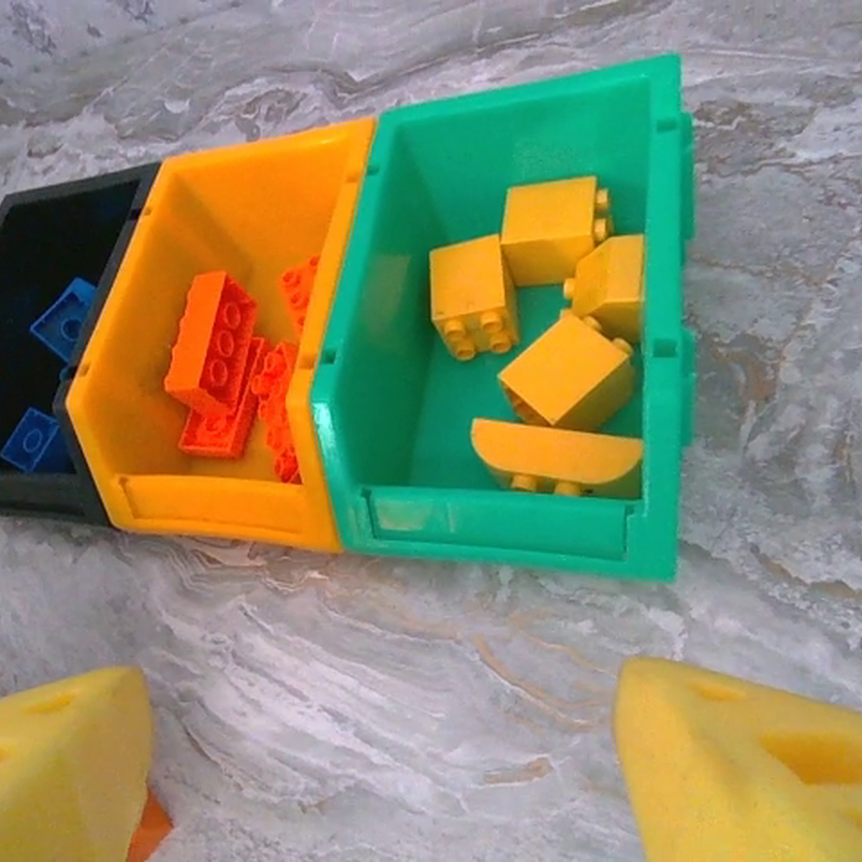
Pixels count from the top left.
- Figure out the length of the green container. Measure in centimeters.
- 18.4 cm
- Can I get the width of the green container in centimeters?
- 11.9 cm
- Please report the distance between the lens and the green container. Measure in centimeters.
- 29.3 cm
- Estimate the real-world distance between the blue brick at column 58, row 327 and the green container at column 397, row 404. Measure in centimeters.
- 21.5 cm
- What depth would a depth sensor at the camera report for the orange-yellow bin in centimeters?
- 35.9 cm
